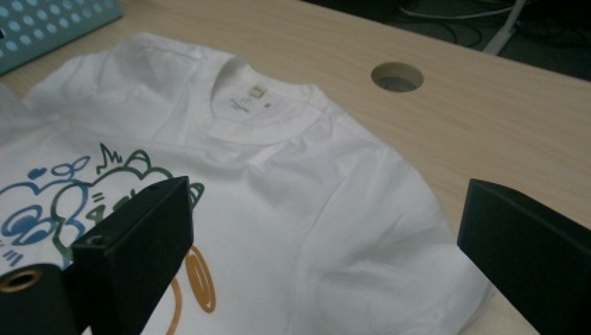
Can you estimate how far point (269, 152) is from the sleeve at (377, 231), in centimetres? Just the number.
10.0

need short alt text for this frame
White printed t-shirt on a wooden table, seen between dark gripper jaws.

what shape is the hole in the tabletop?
round

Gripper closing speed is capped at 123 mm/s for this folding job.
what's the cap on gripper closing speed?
123 mm/s

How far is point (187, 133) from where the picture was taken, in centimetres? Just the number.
25.9

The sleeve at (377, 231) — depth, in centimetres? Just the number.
18.6

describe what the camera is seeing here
A white t-shirt with colorful cartoon line drawings lies on a light wood table, with two black gripper fingers in the foreground.

